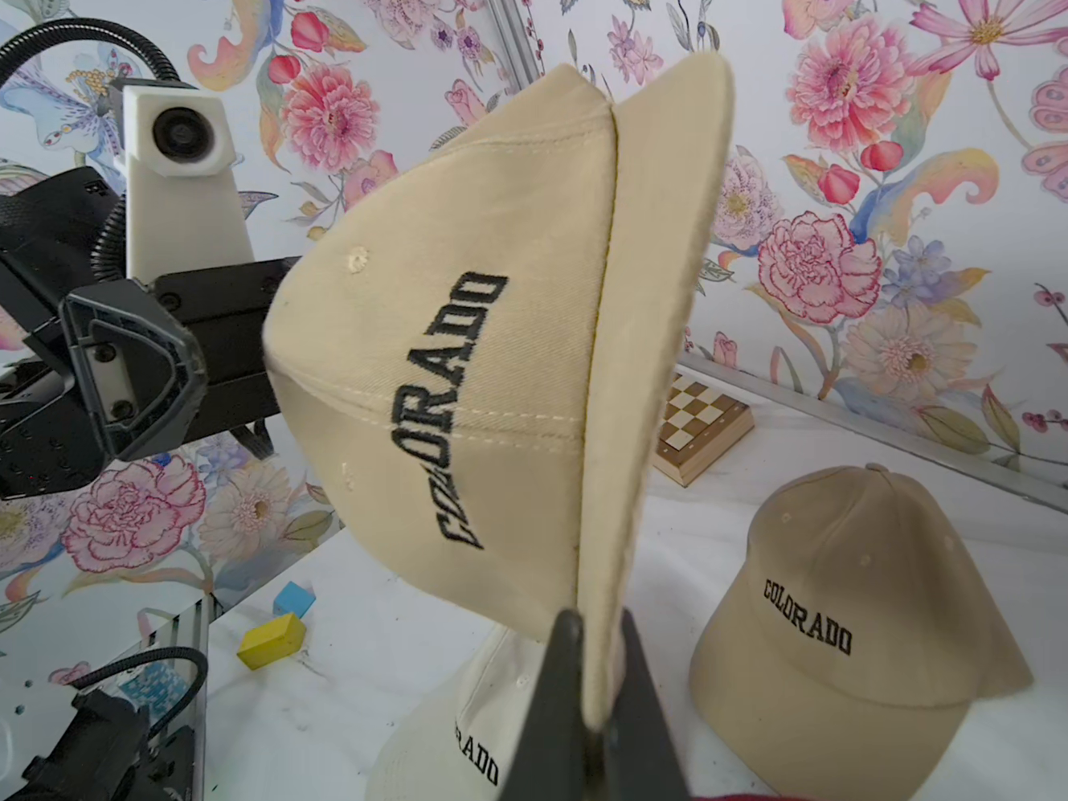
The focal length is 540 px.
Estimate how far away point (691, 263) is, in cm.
8.8
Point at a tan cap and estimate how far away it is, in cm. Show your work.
Location: (857, 639)
Opposite edges: (733, 748), (957, 536)
Apparent span = √((957 − 733)² + (748 − 536)²) = 308 px
Physical span ≈ 21.4 cm
Depth = focal length × physical span / apparent span = 540 × 21.4 / 308 = 37.5 cm
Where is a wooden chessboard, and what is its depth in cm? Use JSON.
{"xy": [707, 418], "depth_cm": 65.2}
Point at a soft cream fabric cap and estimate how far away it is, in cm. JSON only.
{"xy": [444, 760], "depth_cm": 40.3}
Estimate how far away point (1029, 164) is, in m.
0.406
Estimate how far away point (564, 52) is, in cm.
78.4
